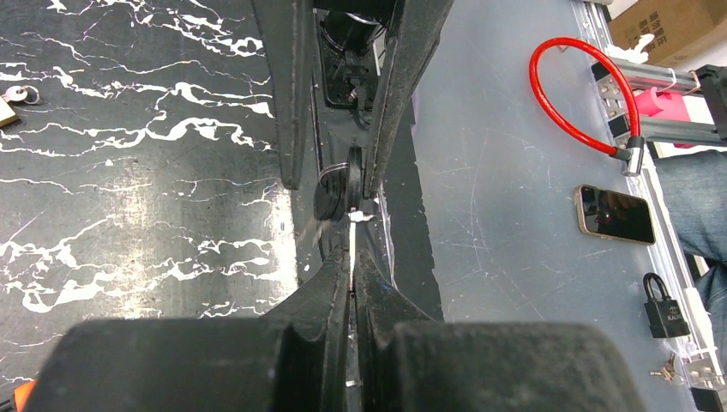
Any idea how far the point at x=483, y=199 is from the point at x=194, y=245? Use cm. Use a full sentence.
As the crow flies, the point at x=483, y=199 to the point at x=194, y=245 is 34.2 centimetres.
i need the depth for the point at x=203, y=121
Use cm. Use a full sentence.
From the lens, the point at x=203, y=121 is about 37.0 centimetres away.
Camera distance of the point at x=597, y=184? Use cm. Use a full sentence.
From the lens, the point at x=597, y=184 is about 56.3 centimetres away.
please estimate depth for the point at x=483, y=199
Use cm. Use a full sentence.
The estimated depth of the point at x=483, y=199 from the camera is 47.3 centimetres.
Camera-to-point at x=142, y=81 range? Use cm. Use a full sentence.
The camera is separated from the point at x=142, y=81 by 35.9 centimetres.
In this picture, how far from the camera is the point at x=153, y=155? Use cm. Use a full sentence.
The range from the camera to the point at x=153, y=155 is 34.4 centimetres.
